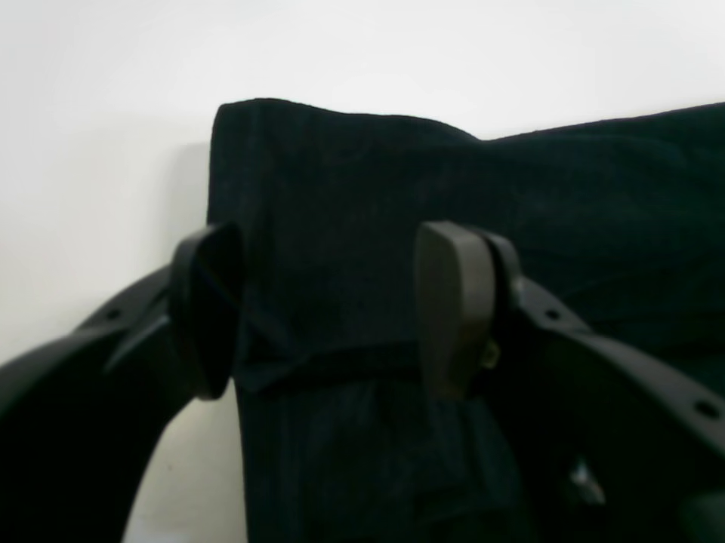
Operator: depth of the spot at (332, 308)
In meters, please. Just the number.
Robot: 0.166
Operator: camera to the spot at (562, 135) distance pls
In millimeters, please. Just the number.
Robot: 178
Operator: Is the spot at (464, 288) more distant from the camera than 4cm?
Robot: yes
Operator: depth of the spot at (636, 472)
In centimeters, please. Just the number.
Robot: 6.0
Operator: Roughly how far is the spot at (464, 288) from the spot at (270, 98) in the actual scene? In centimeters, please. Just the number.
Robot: 13.1
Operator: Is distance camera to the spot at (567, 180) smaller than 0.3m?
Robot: yes
